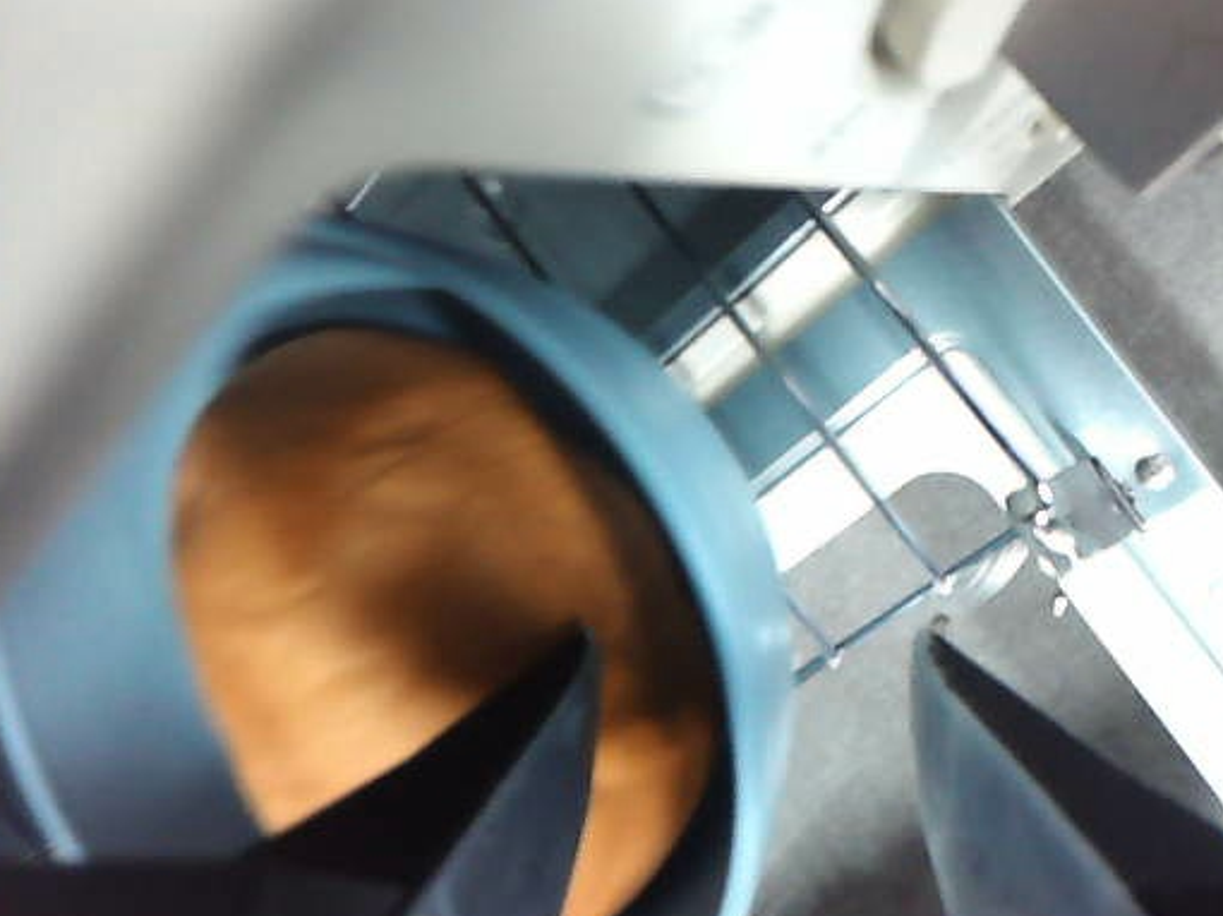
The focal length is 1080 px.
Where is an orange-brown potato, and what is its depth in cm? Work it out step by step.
Location: (394, 535)
Endpoints: (175, 510), (718, 740)
Apparent size = sqrt((718 - 175)^2 + (740 - 510)^2) = 590 px
Actual size ≈ 7.3 cm
Depth = focal length * actual size / apparent size = 1080 * 7.3 / 590 = 13.4 cm
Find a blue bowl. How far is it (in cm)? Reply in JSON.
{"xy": [111, 751], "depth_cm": 15.3}
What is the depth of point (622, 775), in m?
0.132
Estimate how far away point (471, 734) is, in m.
0.101
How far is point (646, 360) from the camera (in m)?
0.137
